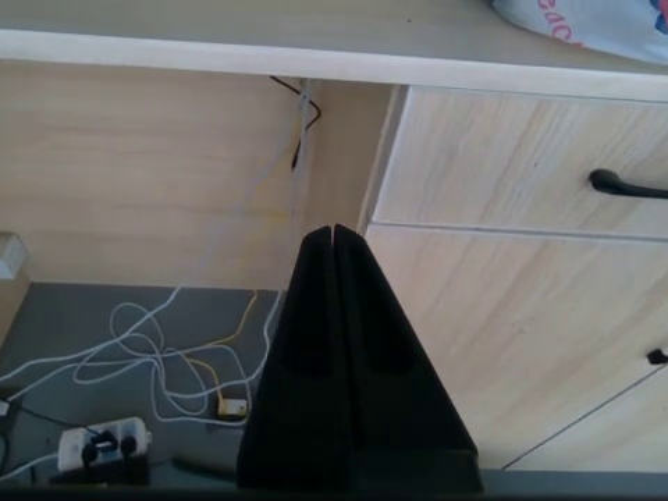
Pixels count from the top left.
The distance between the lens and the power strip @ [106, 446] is 0.932 m.
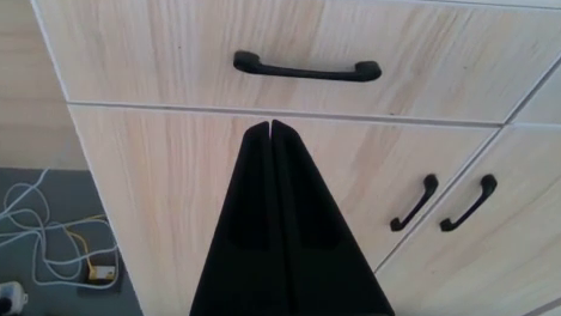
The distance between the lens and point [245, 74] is 0.319 m.
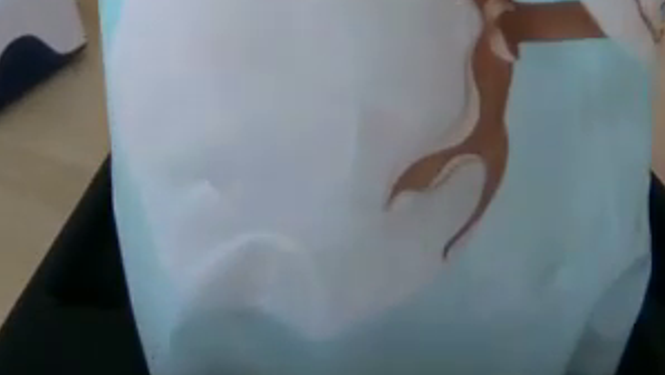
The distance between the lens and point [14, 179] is 0.350 m.
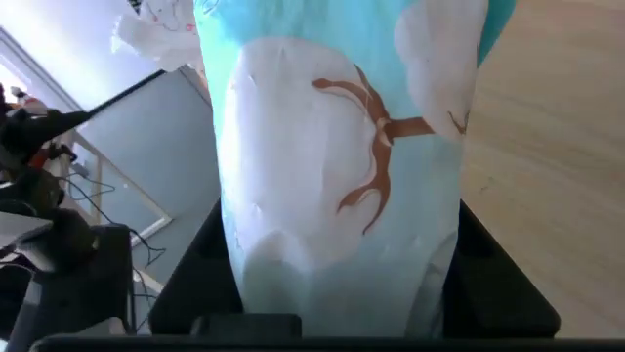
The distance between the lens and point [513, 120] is 0.210 m.
